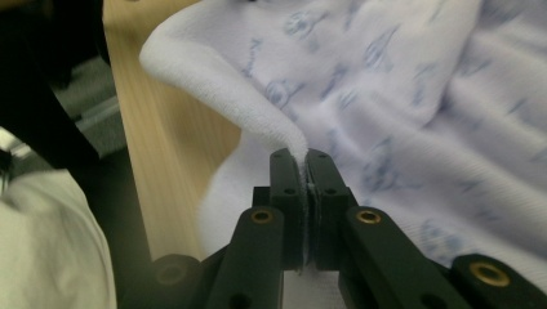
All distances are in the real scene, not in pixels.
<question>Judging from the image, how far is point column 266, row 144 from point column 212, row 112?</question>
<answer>0.088 meters</answer>
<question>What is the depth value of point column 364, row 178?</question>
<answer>0.148 meters</answer>
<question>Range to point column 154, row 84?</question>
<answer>0.242 meters</answer>
